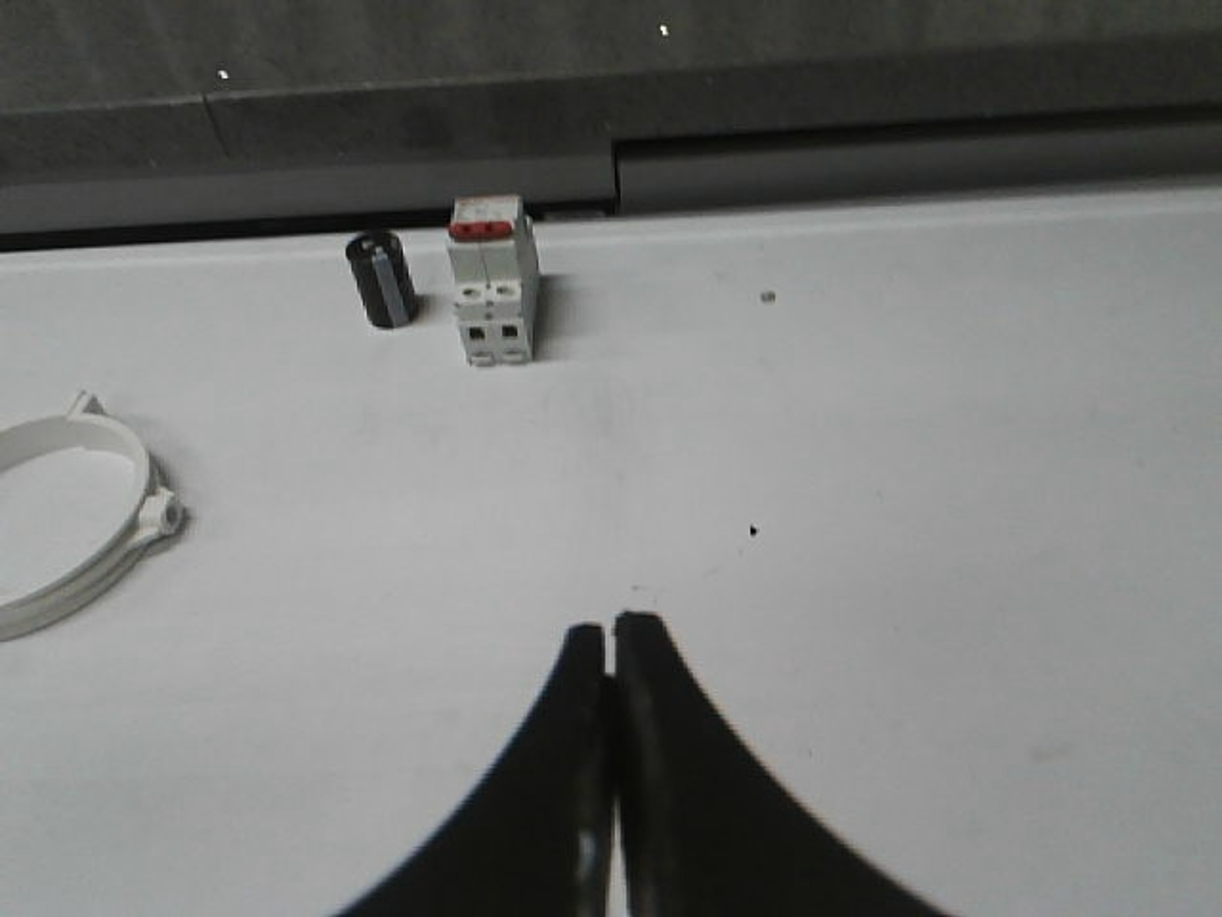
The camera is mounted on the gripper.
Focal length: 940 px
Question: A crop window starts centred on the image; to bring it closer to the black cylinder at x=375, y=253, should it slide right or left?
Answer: left

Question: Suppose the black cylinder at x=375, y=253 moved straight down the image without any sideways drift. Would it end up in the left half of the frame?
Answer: yes

